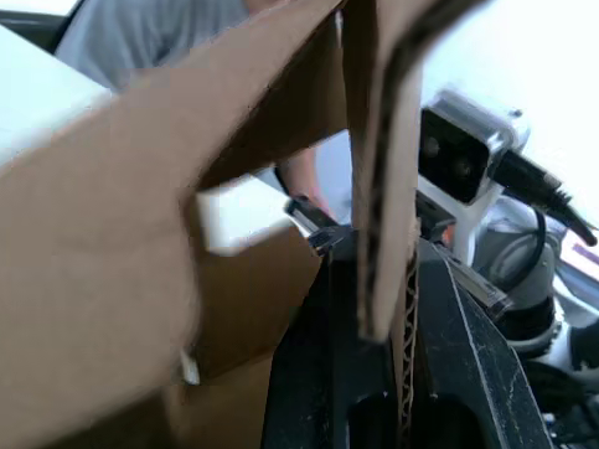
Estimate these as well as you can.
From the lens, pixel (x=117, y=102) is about 3 inches away.
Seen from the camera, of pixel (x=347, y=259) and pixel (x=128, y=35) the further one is pixel (x=128, y=35).
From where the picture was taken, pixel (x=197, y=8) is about 30 inches away.
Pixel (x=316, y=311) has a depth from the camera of 3 inches.
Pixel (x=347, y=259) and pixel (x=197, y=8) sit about 31 inches from each other.
